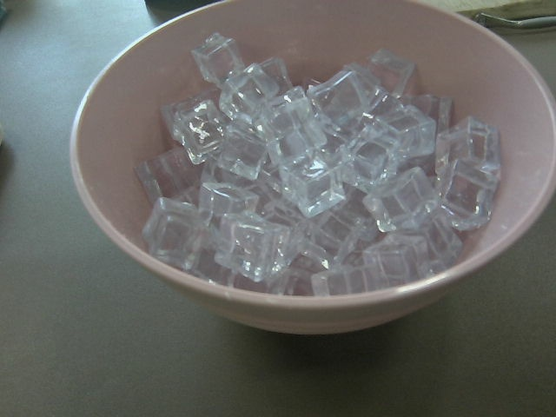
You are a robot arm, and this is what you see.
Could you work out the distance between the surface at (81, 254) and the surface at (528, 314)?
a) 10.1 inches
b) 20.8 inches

a) 10.1 inches

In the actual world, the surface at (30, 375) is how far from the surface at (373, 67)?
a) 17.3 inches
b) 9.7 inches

b) 9.7 inches

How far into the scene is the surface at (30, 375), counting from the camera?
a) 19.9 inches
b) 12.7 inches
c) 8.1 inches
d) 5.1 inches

c) 8.1 inches

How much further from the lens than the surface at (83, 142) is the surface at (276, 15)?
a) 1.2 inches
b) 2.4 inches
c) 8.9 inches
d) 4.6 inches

b) 2.4 inches

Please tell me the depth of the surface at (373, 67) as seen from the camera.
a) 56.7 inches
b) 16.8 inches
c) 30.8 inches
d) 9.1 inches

d) 9.1 inches

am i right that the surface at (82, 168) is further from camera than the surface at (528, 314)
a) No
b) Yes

a) No

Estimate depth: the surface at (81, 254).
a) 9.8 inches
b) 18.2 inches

a) 9.8 inches

